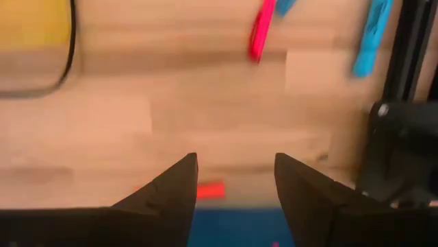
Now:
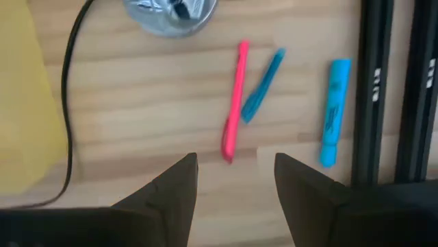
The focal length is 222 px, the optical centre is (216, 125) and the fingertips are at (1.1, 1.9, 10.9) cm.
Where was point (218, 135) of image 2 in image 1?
[247, 30]
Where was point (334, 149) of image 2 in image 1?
[373, 54]
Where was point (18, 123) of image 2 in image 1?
out of view
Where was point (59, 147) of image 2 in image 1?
[57, 27]
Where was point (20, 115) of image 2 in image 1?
out of view
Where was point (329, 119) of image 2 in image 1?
[374, 18]
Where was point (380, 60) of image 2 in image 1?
out of view
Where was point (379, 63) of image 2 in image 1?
out of view
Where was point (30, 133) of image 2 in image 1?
out of view
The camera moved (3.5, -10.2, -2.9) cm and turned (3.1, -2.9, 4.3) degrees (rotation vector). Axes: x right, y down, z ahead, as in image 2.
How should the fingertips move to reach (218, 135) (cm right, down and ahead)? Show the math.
Same point in image 1: (247, 30)
Lens distortion: small
Without the rotation = (247, 30) rotated by (-3.1, 2.9, -4.3) degrees = (251, 41)
Shift in y = 41 − 135 = -94 px
Pixels from centre = 41 − 125 = -84 px
Depth = (focal length × move down − pixels from centre × move ahead) ÷ shift = (222 × (-10.2) − (-84) × (-2.9)) ÷ (-94) = (-2264.4 − 243.6) ÷ (-94) = -2508 ÷ (-94) = 26.7 cm
Right of the camera = (x − centre x) × depth ÷ focal length = (218 − 216) × 26.7 ÷ 222 = 0.2 cm
Down from the camera = (y − centre y) × depth ÷ focal length = (135 − 125) × 26.7 ÷ 222 = 1.2 cm
Offset = (right, down, depth) − fingertips = (0.2, 1.2, 26.7) − (1.1, 1.9, 10.9) = (-0.9, -0.7, 15.8) cm
If I closed now, would that point be between the fingertips? no
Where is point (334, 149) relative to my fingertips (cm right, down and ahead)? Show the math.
Same point in image 1: (373, 54)
Lens distortion: small
Without the rotation = (373, 54) rotated by (-3.1, 2.9, -4.3) degrees = (382, 53)
Shift in y = 53 − 149 = -96 px
Pixels from centre = 53 − 125 = -72 px
Depth = (focal length × move down − pixels from centre × move ahead) ÷ shift = (222 × (-10.2) − (-72) × (-2.9)) ÷ (-96) = (-2264.4 − 208.8) ÷ (-96) = -2473.2 ÷ (-96) = 25.8 cm
Right of the camera = (x − centre x) × depth ÷ focal length = (334 − 216) × 25.8 ÷ 222 = 13.7 cm
Down from the camera = (y − centre y) × depth ÷ focal length = (149 − 125) × 25.8 ÷ 222 = 2.8 cm
Offset = (right, down, depth) − fingertips = (13.7, 2.8, 25.8) − (1.1, 1.9, 10.9) = (12.6, 0.9, 14.9) cm
If I closed now, would that point be between the fingertips? no
